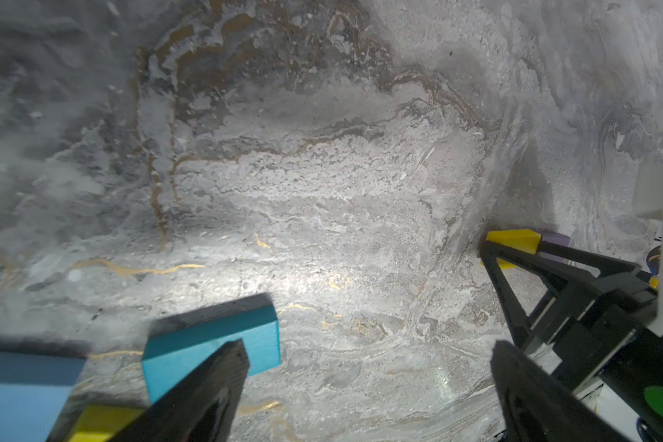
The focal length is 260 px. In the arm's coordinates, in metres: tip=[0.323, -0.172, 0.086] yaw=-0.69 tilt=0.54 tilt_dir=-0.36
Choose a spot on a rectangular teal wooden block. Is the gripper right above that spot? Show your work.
Rectangular teal wooden block: pixel (177, 350)
Going straight down, the gripper lands at: (306, 264)
Offset right in the image ≈ -0.066 m
Offset up in the image ≈ -0.019 m
Image right, in the arm's axes = (cos(yaw), sin(yaw)) = (cos(-0.69), sin(-0.69)) = (0.771, -0.637)
Image up, in the arm's axes = (-sin(yaw), cos(yaw)) = (0.637, 0.771)
Move = offset right × image right + offset up × image up = -0.066 × (0.771, -0.637) + (-0.019) × (0.637, 0.771) = (-0.063, 0.027) m
Goal = tip + move = (0.323, -0.172) + (-0.063, 0.027) = (0.260, -0.145) m
Distance to move = √((-0.063)² + 0.027²) = 0.069 m
Lined up (within 0.02 m)? 0.069 ≥ 0.02, so no
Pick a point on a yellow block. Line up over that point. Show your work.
Yellow block: pixel (102, 420)
Going straight down, the gripper lands at: (306, 264)
Offset right in the image ≈ -0.100 m
Offset up in the image ≈ -0.045 m
Image right, in the arm's axes = (cos(yaw), sin(yaw)) = (cos(-0.69), sin(-0.69)) = (0.771, -0.637)
Image up, in the arm's axes = (-sin(yaw), cos(yaw)) = (0.637, 0.771)
Move = offset right × image right + offset up × image up = -0.100 × (0.771, -0.637) + (-0.045) × (0.637, 0.771) = (-0.106, 0.029) m
Goal = tip + move = (0.323, -0.172) + (-0.106, 0.029) = (0.217, -0.143) m
Distance to move = √((-0.106)² + 0.029²) = 0.110 m
Lined up before the move (within 0.02 m)? 0.110 ≥ 0.02, so no
